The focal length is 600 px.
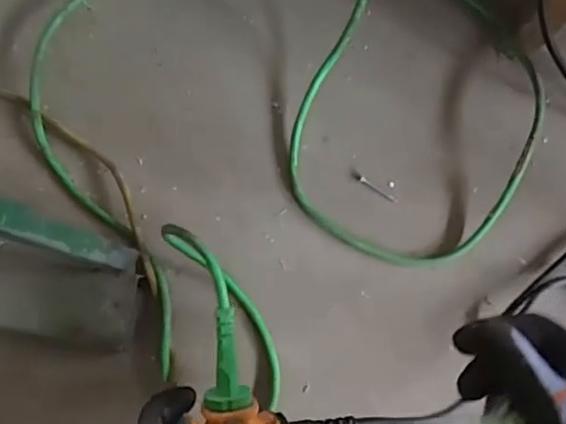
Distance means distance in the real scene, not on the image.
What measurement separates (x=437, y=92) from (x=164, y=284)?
303 mm

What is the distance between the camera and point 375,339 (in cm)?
50.7

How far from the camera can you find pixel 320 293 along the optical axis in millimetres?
513

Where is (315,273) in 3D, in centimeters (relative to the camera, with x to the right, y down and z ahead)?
(2.8, 5.3, 51.6)

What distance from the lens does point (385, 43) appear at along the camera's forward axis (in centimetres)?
57.6

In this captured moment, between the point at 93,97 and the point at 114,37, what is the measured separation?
2.47 inches

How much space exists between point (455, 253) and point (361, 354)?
0.12 metres

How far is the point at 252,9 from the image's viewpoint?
0.57 metres

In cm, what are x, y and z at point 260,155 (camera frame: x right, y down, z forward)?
(-2.1, -5.1, 54.6)

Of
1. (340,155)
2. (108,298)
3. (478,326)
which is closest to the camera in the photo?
(478,326)

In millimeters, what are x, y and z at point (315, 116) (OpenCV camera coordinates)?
(30, -87, 548)

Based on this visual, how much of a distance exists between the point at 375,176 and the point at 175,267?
0.19 m

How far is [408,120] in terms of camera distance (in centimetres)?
55.1

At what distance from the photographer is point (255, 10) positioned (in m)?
0.57

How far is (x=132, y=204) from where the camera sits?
20.58 inches

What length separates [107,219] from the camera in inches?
20.70

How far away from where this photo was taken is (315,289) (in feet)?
1.68

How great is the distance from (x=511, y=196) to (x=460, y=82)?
11.9 centimetres

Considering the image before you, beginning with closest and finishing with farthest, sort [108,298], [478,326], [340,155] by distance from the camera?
[478,326] < [108,298] < [340,155]

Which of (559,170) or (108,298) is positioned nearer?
(108,298)

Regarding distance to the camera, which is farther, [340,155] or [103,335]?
[340,155]

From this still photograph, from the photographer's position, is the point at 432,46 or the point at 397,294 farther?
the point at 432,46

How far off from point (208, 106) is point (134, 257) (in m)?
0.16
